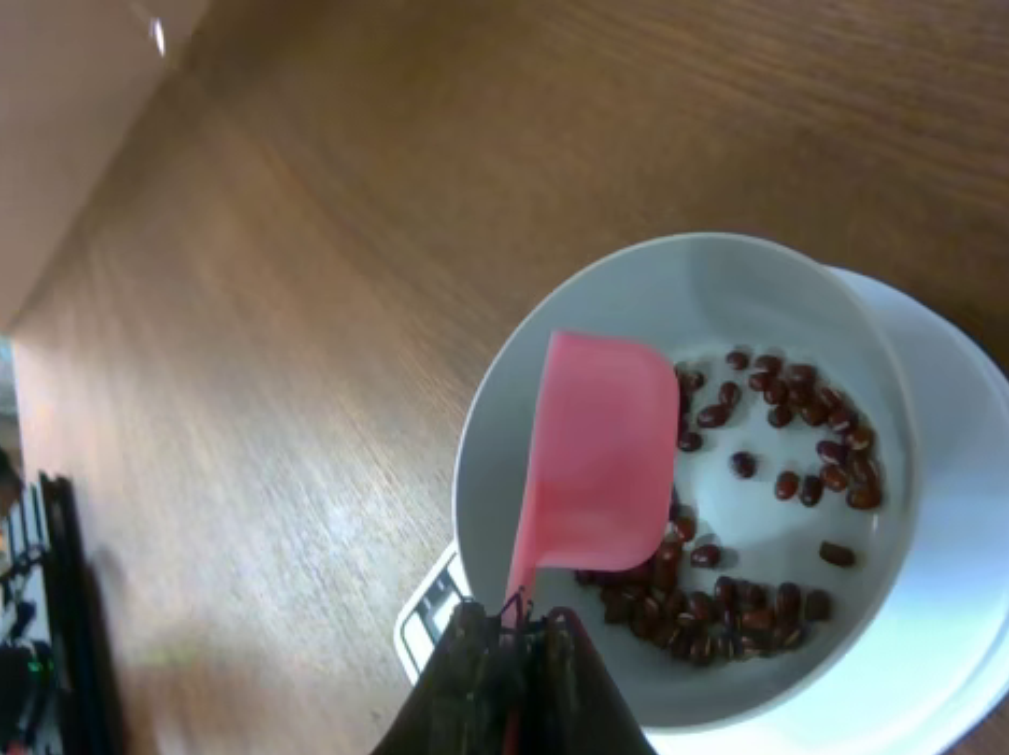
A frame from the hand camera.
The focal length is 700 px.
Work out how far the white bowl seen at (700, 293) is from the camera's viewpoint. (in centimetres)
19.7 centimetres
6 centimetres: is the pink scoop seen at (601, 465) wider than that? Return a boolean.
False
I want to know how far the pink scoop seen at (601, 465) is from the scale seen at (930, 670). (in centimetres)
11.1 centimetres
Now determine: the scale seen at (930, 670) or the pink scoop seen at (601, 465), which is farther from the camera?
The scale
